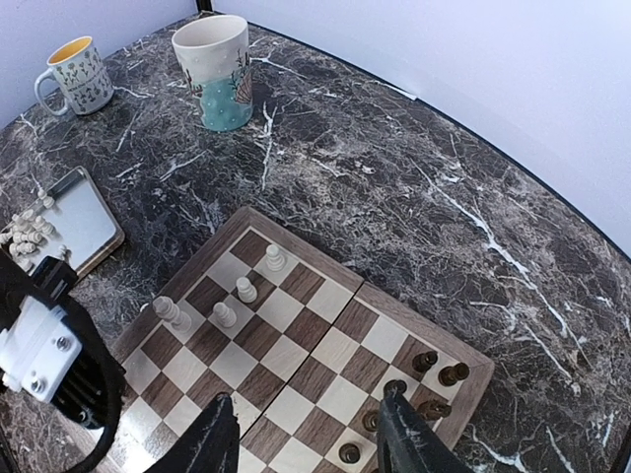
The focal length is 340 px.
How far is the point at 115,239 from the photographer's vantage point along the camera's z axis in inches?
13.18

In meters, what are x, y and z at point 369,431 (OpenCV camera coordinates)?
(0.048, 0.148, 0.227)

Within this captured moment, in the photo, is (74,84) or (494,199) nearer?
(494,199)

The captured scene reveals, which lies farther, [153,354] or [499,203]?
[499,203]

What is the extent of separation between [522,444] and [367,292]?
215 millimetres

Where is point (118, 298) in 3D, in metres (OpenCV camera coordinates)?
(-0.197, 0.064, 0.314)

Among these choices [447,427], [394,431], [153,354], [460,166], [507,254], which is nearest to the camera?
[394,431]

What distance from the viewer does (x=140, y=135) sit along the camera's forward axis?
17.49 inches

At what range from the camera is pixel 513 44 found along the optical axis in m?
0.324

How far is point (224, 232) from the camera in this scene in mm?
324

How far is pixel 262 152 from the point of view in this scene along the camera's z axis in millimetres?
414

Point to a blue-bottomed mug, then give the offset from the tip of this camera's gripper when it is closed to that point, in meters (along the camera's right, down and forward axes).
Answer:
(218, 69), offset (-0.101, -0.243, 0.251)

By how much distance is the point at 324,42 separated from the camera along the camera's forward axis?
1.841 ft

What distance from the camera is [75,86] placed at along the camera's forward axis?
0.427m

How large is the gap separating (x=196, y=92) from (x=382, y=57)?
309 mm

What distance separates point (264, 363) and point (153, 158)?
0.315 metres

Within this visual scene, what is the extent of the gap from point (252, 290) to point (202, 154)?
22.3cm

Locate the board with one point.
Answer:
(325, 344)

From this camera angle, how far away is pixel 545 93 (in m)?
0.331
